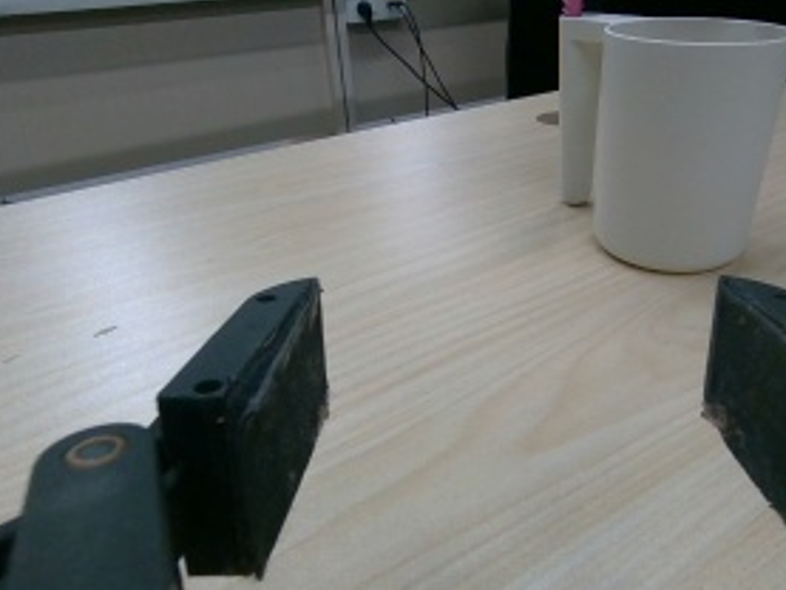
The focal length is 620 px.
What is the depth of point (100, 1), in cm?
133.2
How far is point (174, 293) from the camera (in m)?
0.272
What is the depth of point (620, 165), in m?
0.263
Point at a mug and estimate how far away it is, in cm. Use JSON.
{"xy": [690, 137], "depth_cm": 24.0}
